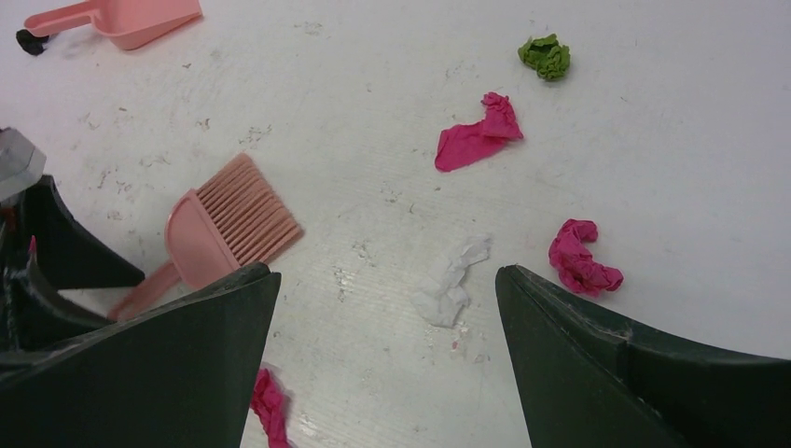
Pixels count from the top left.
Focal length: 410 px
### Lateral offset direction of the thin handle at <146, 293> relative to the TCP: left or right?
left

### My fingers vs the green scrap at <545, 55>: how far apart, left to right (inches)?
5.6 in right

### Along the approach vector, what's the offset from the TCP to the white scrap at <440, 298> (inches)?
roughly 2.9 in

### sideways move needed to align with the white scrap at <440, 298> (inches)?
1.6 in right

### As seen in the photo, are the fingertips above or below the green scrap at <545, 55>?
below

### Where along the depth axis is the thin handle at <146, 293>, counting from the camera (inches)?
roughly 15.0 in

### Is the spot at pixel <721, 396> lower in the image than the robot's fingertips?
yes

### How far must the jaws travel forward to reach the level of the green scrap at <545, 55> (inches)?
roughly 10.6 in

